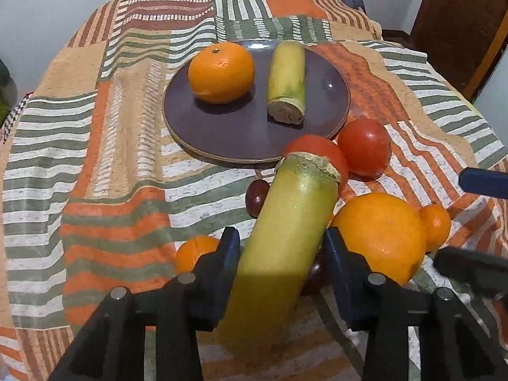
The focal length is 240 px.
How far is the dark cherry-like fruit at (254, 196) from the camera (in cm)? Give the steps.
Physical size ≈ 2.6 cm
Opposite edges: (248, 213), (262, 179)
Apparent size = √((262 - 248)² + (213 - 179)²) = 37 px
Depth = focal length · physical size / apparent size = 240 · 2.6 / 37 = 16.9 cm
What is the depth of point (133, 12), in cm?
28.2
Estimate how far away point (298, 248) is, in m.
0.104
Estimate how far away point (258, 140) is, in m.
0.206
